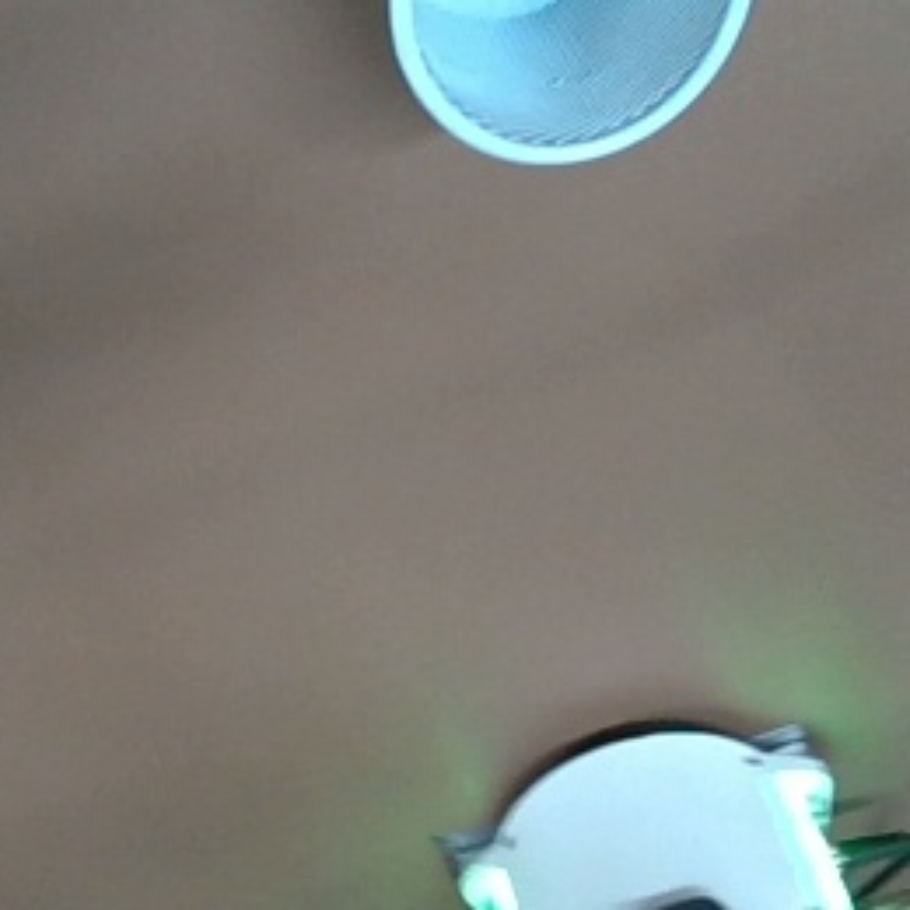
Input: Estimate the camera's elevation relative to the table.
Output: 420 mm.
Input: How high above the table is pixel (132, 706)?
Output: 0 mm.
